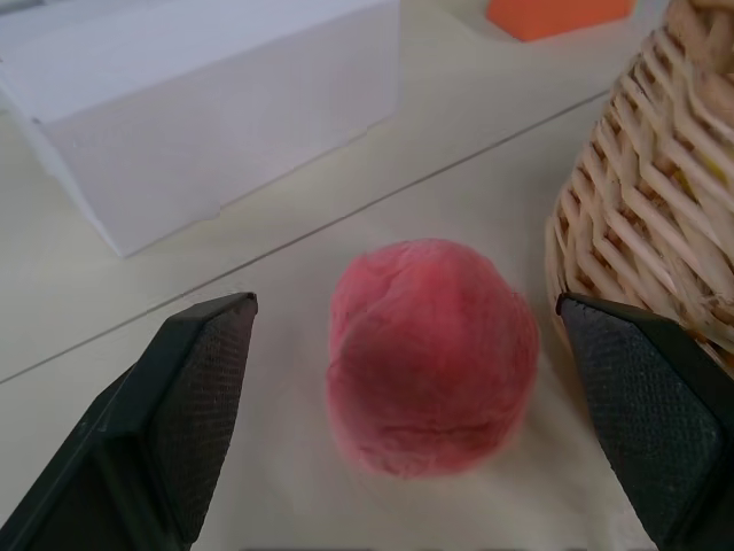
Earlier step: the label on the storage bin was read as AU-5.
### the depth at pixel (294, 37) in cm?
Pixel (294, 37) sits about 18.6cm away.

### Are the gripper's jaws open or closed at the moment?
The gripper's jaws are open.

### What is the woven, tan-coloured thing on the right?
It looks like a wicker basket.

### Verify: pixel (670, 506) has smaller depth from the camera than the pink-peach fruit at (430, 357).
Yes

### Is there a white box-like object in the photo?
Yes, at the upper left.

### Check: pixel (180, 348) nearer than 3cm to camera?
No

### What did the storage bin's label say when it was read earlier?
AU-5

